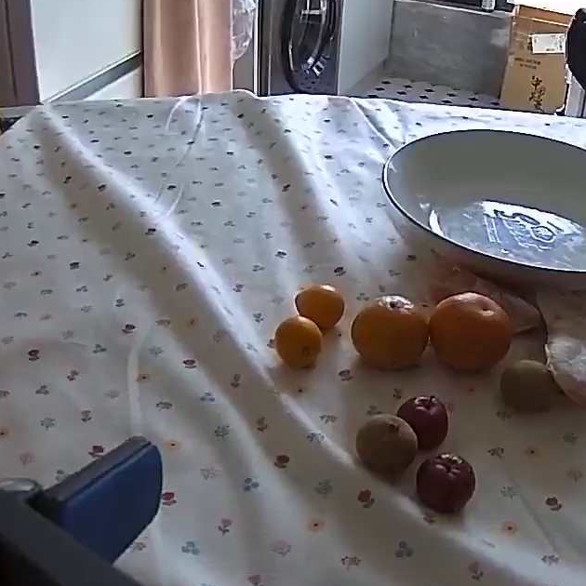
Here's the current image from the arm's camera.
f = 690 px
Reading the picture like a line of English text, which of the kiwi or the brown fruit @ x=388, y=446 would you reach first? the brown fruit
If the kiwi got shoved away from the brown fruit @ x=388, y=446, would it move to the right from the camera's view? yes
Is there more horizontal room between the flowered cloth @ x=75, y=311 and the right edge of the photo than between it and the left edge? yes
